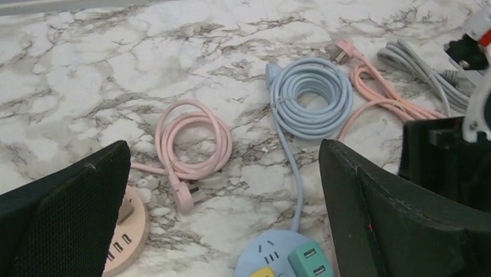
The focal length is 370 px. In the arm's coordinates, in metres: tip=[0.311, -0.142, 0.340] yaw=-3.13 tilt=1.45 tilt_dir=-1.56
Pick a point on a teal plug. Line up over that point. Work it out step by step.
Teal plug: pixel (312, 270)
Spot straight below the gripper: (219, 270)
Offset right in the image ≈ 0.091 m
Offset up in the image ≈ -0.010 m
Image right, in the arm's axes = (cos(yaw), sin(yaw)) = (cos(-3.13), sin(-3.13)) = (-1.000, -0.012)
Image up, in the arm's axes = (-sin(yaw), cos(yaw)) = (0.012, -1.000)
Move = offset right × image right + offset up × image up = 0.091 × (-1.000, -0.012) + (-0.010) × (0.012, -1.000) = (-0.091, 0.009) m
Goal = tip + move = (0.311, -0.142) + (-0.091, 0.009) = (0.220, -0.133) m
Distance to move = √((-0.091)² + 0.009²) = 0.091 m
Already lined up (within 0.02 m)? 0.091 ≥ 0.02, so no
